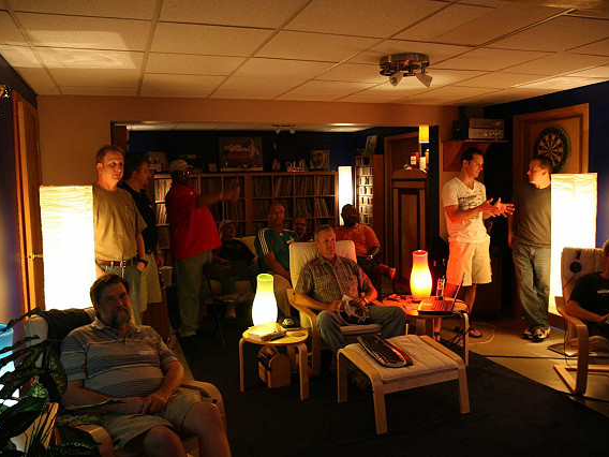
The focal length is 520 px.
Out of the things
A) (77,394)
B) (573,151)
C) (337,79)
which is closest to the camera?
(77,394)

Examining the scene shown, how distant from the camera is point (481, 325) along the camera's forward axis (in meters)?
5.38

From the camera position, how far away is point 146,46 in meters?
3.09

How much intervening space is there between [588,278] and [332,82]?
2515 millimetres

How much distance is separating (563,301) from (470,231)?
3.69ft

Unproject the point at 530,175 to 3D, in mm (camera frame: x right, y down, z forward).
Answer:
(2123, -499, 4917)

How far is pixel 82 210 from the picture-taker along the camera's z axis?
313 cm

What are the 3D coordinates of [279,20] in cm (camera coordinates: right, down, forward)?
(-13, -105, 264)

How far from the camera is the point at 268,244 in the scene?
5.31 meters

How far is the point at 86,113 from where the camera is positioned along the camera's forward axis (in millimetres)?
4801

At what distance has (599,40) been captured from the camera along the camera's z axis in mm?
3199

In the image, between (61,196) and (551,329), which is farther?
(551,329)

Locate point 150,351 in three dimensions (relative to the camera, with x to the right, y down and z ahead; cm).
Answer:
(-79, 63, 269)

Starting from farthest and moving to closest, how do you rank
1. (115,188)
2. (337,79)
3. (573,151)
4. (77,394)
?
(573,151) > (337,79) > (115,188) > (77,394)

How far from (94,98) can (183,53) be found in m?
1.94

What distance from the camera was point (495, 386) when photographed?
3.80 m

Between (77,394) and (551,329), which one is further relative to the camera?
(551,329)

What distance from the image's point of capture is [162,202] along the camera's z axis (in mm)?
8106

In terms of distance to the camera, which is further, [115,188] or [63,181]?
[63,181]

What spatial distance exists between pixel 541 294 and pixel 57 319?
4.19 meters

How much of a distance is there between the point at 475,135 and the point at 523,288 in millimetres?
1789

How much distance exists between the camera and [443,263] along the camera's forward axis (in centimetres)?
606

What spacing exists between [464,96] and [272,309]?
310 cm
